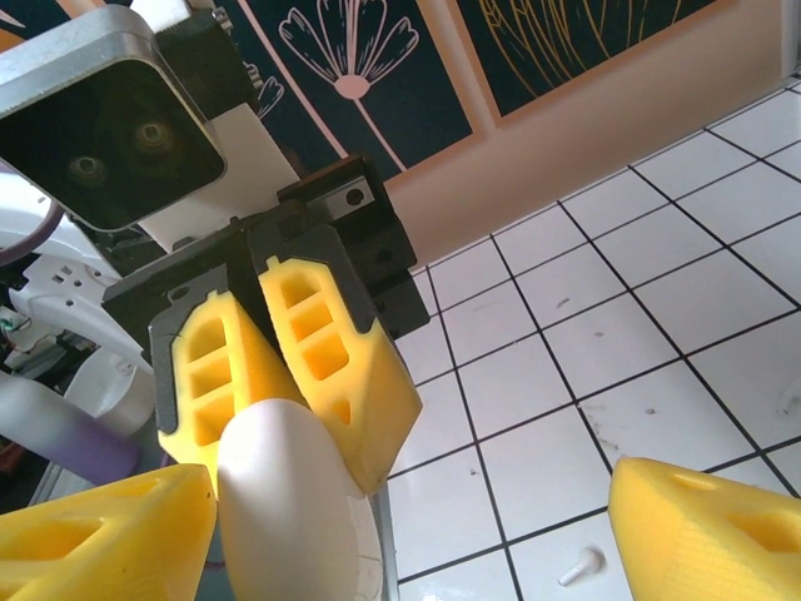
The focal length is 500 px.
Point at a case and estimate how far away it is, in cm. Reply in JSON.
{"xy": [283, 500], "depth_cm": 8.8}
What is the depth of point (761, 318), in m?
0.421
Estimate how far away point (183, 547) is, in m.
0.083
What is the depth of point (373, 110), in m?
0.647
